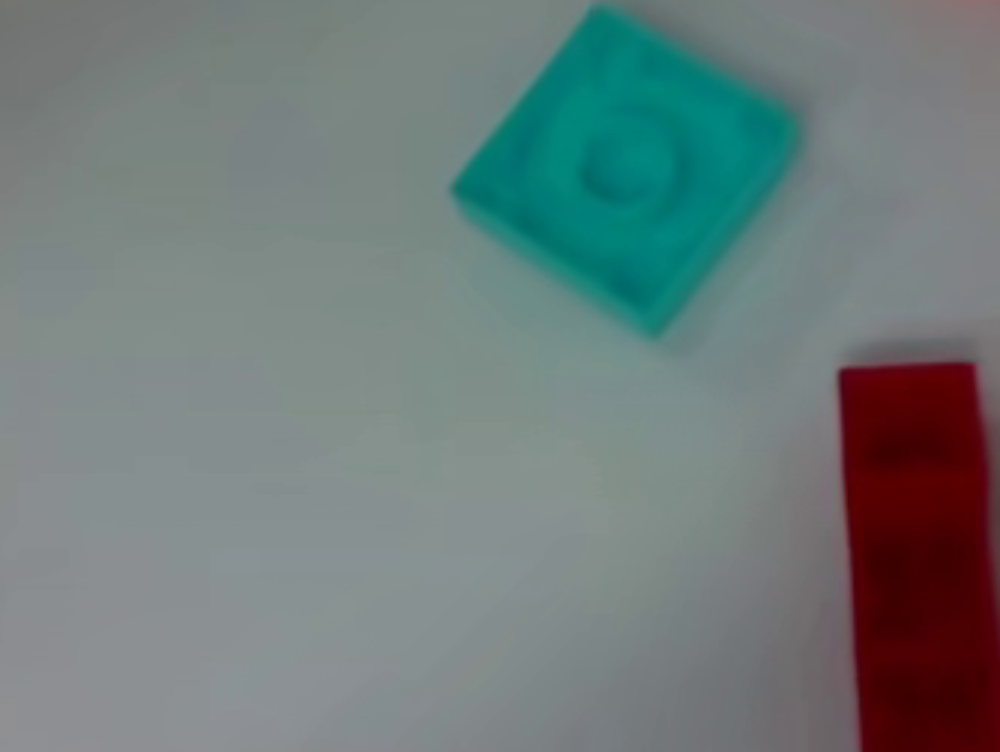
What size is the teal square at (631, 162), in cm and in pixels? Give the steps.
Real span: about 3.4 cm
Opposite edges: (557, 272), (703, 56)
Span in pixels = sqrt((703 - 557)^2 + (272 - 56)^2) = 261 px
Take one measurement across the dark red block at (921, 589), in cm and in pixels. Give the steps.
Real span: about 1.6 cm
Opposite edges: (853, 594), (996, 584)
Span in pixels = sqrt((996 - 853)^2 + (594 - 584)^2) = 143 px
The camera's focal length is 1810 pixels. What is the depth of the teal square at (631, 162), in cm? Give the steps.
Distance from the camera = focal length * real span / span in pixels = 1810 * 3.4 / 261 = 23.6 cm
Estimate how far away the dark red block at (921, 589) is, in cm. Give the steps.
Distance from the camera = focal length * real span / span in pixels = 1810 * 1.6 / 143 = 20.3 cm
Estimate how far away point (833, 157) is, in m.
0.233
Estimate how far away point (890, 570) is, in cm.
20.7
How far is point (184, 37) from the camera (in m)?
0.262
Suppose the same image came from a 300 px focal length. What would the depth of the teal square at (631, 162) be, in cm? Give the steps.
Distance from the camera = focal length * real span / span in pixels = 300 * 3.4 / 261 = 3.9 cm
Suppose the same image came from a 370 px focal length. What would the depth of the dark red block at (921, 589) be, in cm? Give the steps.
Distance from the camera = focal length * real span / span in pixels = 370 * 1.6 / 143 = 4.1 cm
